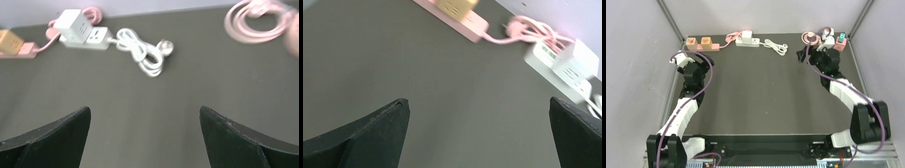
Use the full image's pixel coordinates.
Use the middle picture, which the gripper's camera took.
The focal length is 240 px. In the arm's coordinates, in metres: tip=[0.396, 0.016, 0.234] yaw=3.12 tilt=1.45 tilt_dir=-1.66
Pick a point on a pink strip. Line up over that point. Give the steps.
Pink strip: at (475, 30)
Where the gripper would land: (395, 164)
Offset right in the image ≈ 0.092 m
Offset up in the image ≈ 0.237 m
Image right, in the arm's axes = (cos(yaw), sin(yaw)) = (cos(3.12), sin(3.12)) = (-1.000, 0.022)
Image up, in the arm's axes = (-sin(yaw), cos(yaw)) = (-0.022, -1.000)
Move = offset right × image right + offset up × image up = 0.092 × (-1.000, 0.022) + 0.237 × (-0.022, -1.000) = (-0.097, -0.235) m
New position = tip + move = (0.396, 0.016) + (-0.097, -0.235) = (0.299, -0.219) m
Distance to move = √((-0.097)² + (-0.235)²) = 0.254 m
Lined up to begin with (within 0.02 m)? 0.254 ≥ 0.02, so no
